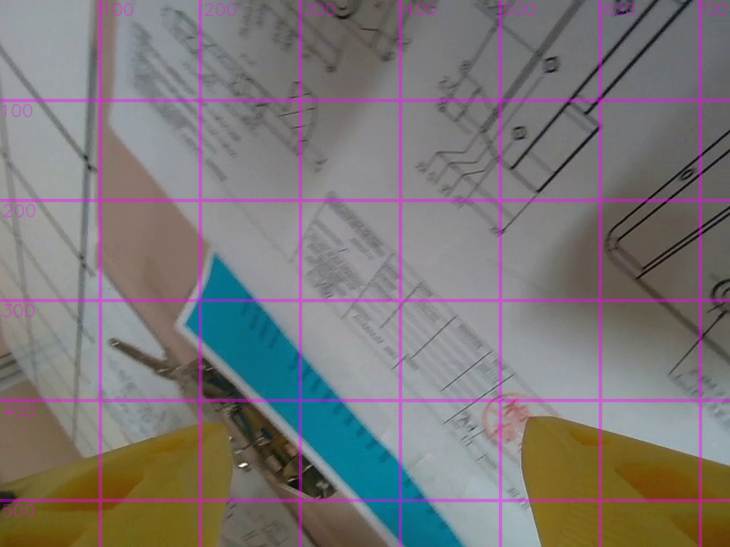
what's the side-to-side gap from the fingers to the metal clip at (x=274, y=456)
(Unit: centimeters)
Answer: 4.7 centimeters to the left or so.
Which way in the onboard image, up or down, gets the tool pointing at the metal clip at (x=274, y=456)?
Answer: I'd say down.
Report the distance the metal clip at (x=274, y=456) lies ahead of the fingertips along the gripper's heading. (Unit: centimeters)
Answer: Something like 9.2 centimeters.
